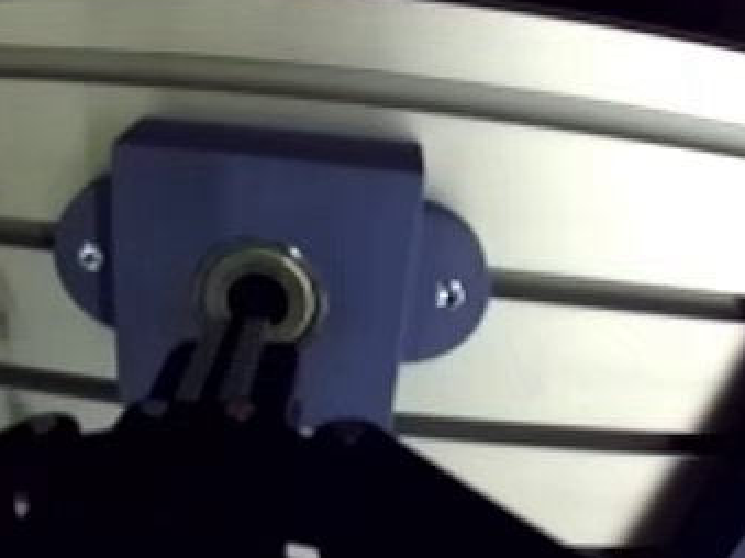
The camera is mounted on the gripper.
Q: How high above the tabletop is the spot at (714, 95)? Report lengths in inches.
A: around 0.0 inches
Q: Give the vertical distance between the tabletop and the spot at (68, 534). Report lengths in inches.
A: around 5.3 inches
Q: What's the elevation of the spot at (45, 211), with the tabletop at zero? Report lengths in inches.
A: around 0.0 inches
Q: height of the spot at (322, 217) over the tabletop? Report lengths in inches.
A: around 1.0 inches
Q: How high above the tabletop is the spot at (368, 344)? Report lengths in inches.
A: around 1.0 inches
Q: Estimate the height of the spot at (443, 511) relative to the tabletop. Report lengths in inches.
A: around 4.8 inches
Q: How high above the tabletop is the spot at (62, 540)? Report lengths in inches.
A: around 5.4 inches
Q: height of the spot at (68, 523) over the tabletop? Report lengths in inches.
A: around 5.2 inches
